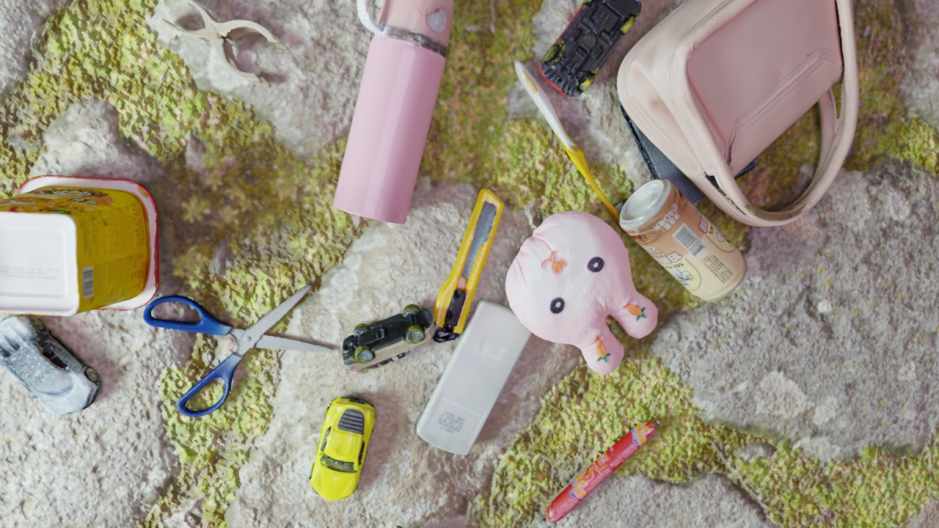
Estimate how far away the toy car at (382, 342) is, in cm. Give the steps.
Edges: (342, 356), (433, 320)
Actual size parallel to the image plane ≈ 9.0 cm
Apparent size = √((433 − 342)² + (356 − 320)²) = 98 px
Focal length ≈ 670 px
Distance from the camera = focal length × actual size / apparent size = 670 × 9.0 / 98 = 61.5 cm
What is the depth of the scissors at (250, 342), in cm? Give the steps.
Edges: (177, 406), (332, 349)
Actual size parallel to the image plane ≈ 15.3 cm
Apparent size = √((332 − 177)² + (406 − 349)²) = 165 px
Distance from the camera = focal length × actual size / apparent size = 670 × 15.3 / 165 = 62.1 cm
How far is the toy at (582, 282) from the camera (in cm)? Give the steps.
Edges: (536, 227), (647, 335)
Actual size parallel to the image plane ≈ 14.4 cm
Apparent size = √((647 − 536)² + (335 − 227)²) = 155 px
Distance from the camera = focal length × actual size / apparent size = 670 × 14.4 / 155 = 62.2 cm
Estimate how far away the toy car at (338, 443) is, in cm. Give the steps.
Edges: (355, 397), (327, 500)
Actual size parallel to the image plane ≈ 10.1 cm
Apparent size = √((355 − 327)² + (500 − 397)²) = 107 px
Distance from the camera = focal length × actual size / apparent size = 670 × 10.1 / 107 = 63.2 cm
